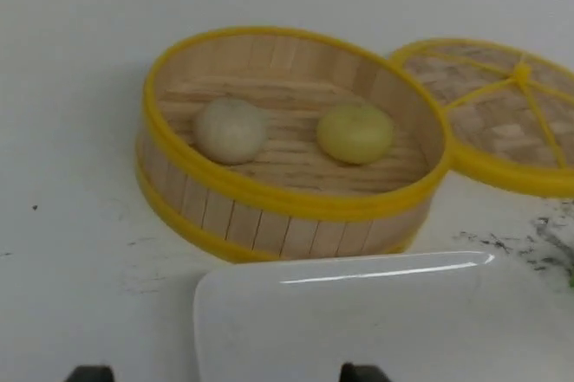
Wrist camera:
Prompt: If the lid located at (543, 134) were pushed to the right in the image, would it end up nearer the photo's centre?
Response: no

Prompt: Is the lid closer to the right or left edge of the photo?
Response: right

